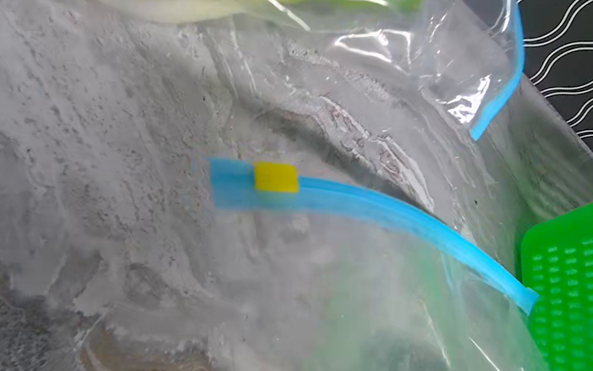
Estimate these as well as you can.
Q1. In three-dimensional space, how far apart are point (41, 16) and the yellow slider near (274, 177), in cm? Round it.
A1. Somewhere around 13 centimeters.

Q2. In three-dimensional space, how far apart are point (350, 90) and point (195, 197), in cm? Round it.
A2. Somewhere around 14 centimeters.

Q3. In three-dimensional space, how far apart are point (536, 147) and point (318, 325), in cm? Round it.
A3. Somewhere around 31 centimeters.

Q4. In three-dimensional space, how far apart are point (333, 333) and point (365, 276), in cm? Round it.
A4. Somewhere around 4 centimeters.

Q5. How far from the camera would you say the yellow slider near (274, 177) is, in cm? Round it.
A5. The camera is 22 centimeters from the yellow slider near (274, 177).

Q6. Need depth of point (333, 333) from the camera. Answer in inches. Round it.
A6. 9 inches, roughly.

